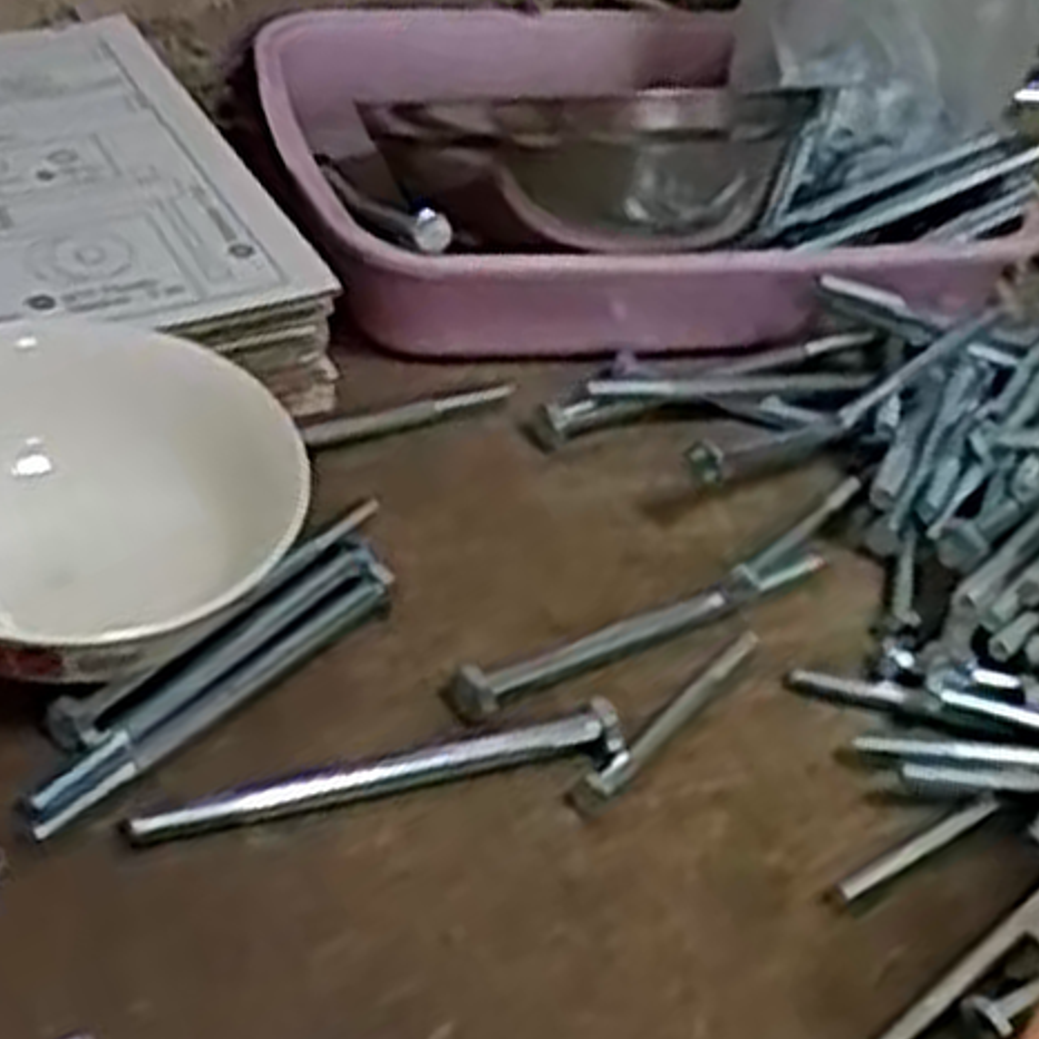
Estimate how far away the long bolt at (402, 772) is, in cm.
51.1
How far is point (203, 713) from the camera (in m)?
0.522
